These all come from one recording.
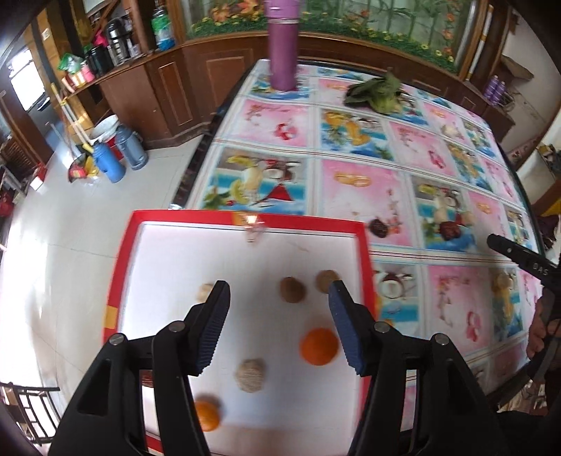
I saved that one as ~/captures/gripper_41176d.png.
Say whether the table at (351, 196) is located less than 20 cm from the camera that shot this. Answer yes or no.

no

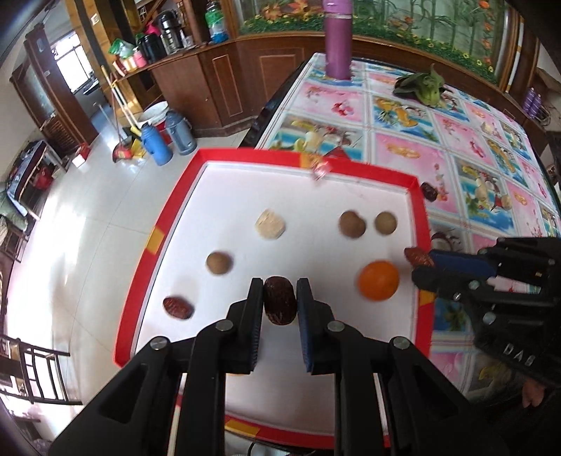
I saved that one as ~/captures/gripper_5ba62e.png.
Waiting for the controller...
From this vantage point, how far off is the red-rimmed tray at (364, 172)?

I'd estimate 21.8 cm.

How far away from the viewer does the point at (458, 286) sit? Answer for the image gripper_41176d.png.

Close to 21.0 cm.

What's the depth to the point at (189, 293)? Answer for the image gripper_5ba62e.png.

Somewhere near 18.6 cm.

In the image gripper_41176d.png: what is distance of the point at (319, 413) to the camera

Looks like 14.7 cm.

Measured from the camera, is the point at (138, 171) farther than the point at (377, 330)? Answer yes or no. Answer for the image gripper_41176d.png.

yes

